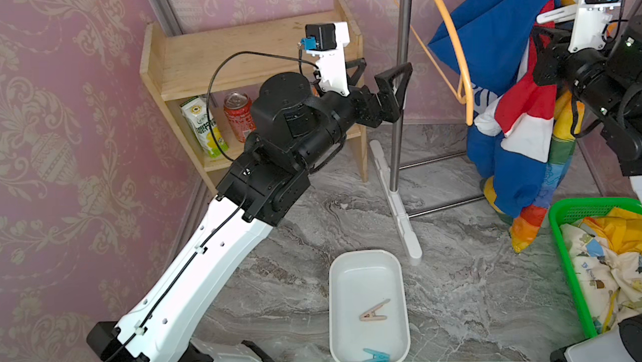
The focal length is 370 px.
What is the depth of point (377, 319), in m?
0.838
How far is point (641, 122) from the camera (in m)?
0.412
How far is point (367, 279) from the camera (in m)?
0.893
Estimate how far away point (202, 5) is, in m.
0.955
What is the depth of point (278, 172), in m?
0.435
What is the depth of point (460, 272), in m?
0.908
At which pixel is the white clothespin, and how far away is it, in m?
(343, 312), 0.852 m
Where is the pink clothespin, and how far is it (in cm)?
(370, 315), 83.8 cm
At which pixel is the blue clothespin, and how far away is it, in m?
(377, 358), 0.788 m
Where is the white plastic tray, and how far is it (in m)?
(369, 307), 0.852 m
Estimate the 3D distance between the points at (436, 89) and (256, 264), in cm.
72.2
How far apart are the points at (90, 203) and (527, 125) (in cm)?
83.4
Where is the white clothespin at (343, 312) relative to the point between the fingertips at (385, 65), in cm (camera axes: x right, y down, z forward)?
-9.0, 49.3, 29.0
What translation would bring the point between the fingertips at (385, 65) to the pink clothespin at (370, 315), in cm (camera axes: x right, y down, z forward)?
-2.9, 49.5, 27.6
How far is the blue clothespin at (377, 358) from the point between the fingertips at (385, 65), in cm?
60.7
